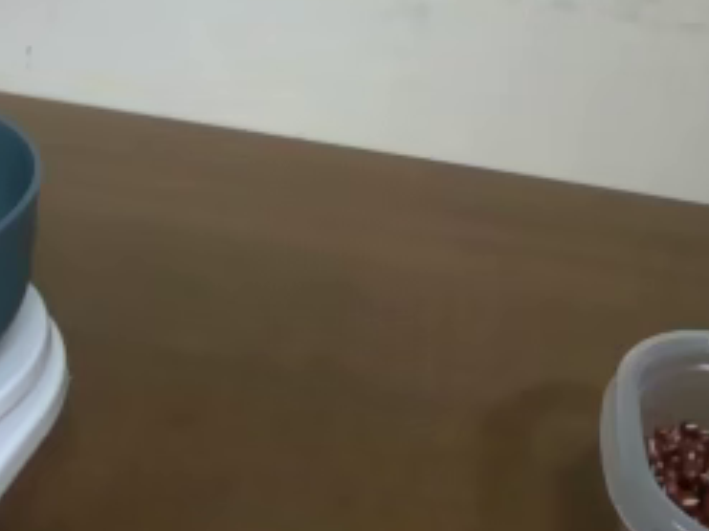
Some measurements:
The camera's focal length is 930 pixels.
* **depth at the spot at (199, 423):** 38.0 cm
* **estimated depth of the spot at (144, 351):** 42.1 cm
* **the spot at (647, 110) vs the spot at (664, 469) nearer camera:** the spot at (664, 469)
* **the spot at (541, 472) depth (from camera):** 36.8 cm
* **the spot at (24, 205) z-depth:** 30.5 cm
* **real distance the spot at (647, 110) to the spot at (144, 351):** 35.2 cm
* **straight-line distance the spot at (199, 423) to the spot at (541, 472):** 13.8 cm
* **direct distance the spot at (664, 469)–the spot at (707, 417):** 3.7 cm
